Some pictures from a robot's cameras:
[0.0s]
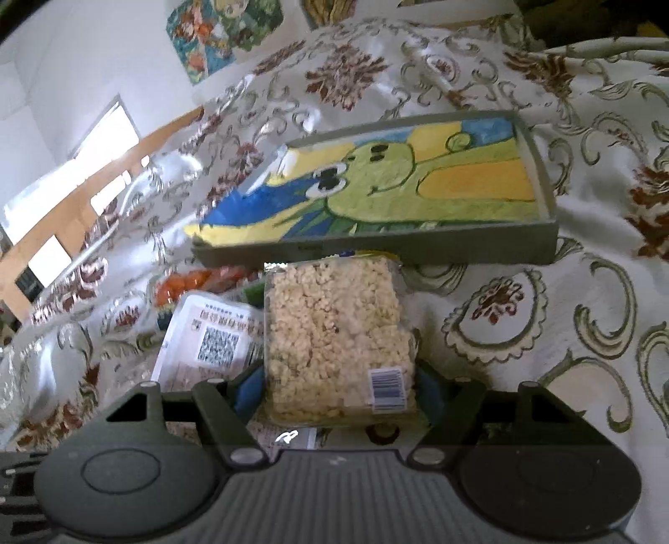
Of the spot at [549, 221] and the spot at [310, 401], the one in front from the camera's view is the spot at [310, 401].
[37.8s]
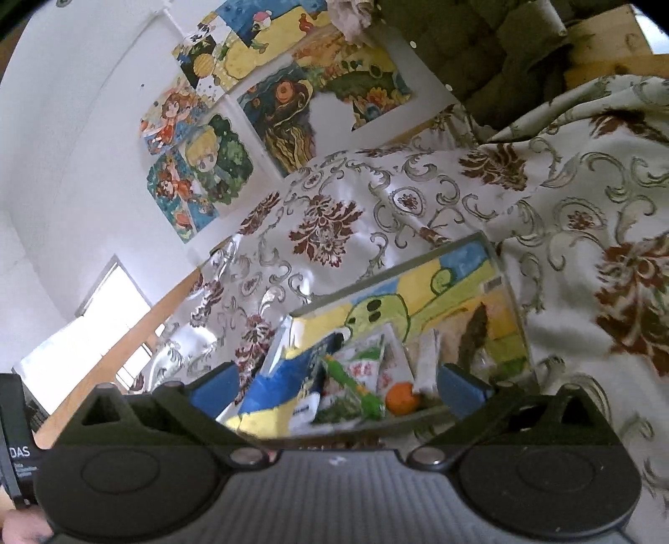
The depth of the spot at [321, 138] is 38 in.
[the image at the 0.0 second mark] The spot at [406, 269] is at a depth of 9 in.
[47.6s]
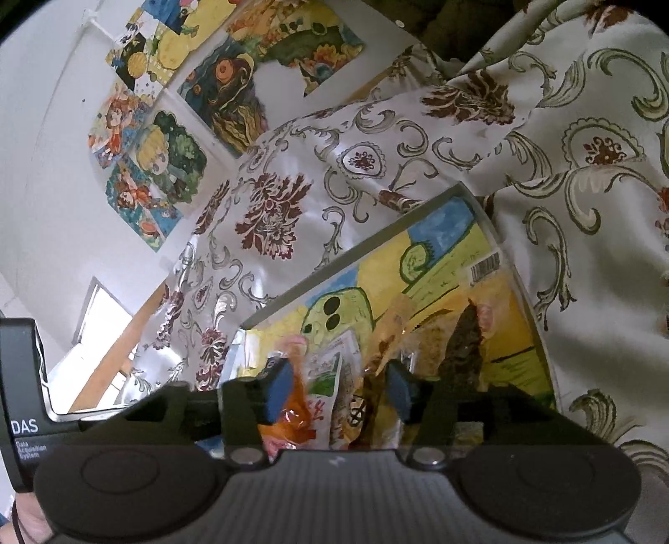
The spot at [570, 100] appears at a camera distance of 6 in.
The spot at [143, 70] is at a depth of 28 in.
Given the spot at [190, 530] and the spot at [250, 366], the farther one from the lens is the spot at [250, 366].
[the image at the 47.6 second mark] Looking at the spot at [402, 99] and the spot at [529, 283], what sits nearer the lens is the spot at [529, 283].
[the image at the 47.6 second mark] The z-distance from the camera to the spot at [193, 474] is 2 in.
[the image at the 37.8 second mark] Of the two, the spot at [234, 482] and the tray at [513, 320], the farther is the tray at [513, 320].
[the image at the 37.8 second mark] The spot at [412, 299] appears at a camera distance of 17 in.
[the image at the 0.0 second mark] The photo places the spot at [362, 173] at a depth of 14 in.
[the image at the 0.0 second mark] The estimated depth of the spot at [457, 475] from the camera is 2 in.
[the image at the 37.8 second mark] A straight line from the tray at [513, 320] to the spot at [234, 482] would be 11 in long.
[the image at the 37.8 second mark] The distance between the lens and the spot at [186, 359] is 24 in.
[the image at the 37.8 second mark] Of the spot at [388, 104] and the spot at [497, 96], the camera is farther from the spot at [388, 104].
